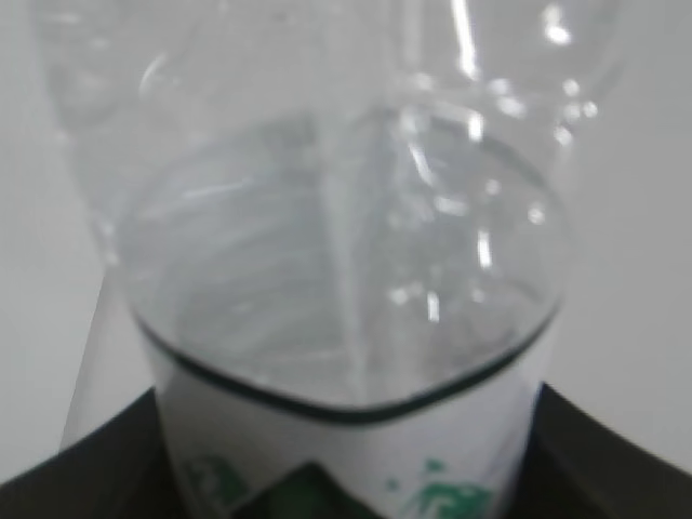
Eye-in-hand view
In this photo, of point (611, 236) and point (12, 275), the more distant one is point (12, 275).
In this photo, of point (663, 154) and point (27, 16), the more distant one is point (27, 16).
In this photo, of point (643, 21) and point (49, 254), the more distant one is point (49, 254).
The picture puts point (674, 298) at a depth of 0.330 meters.
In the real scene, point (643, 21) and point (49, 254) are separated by 0.501 meters, point to point.
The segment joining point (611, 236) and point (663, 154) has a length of 0.061 meters.
